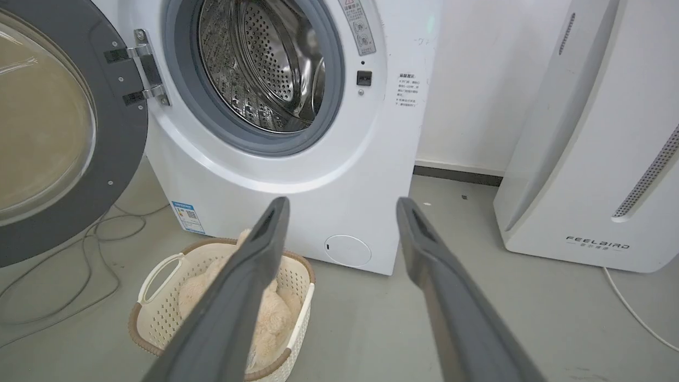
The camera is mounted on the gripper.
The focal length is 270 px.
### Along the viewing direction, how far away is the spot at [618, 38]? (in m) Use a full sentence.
The camera sees the spot at [618, 38] at a depth of 0.403 meters.

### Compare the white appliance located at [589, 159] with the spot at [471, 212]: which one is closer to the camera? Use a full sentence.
Measured from the camera, the closer of the white appliance located at [589, 159] and the spot at [471, 212] is the white appliance located at [589, 159].

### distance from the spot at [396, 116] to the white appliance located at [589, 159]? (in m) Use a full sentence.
As the crow flies, the spot at [396, 116] to the white appliance located at [589, 159] is 0.429 meters.

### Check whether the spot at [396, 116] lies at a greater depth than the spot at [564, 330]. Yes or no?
no

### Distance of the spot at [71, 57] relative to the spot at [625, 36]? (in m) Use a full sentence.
From the spot at [625, 36] to the spot at [71, 57] it is 0.862 meters.

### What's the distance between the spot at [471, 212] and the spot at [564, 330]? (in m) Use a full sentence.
The distance from the spot at [471, 212] to the spot at [564, 330] is 0.397 meters.

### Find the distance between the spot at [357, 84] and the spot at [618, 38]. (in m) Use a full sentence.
distance from the spot at [357, 84] to the spot at [618, 38] is roughly 0.425 meters

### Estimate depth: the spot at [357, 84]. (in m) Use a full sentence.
The depth of the spot at [357, 84] is 0.420 meters.

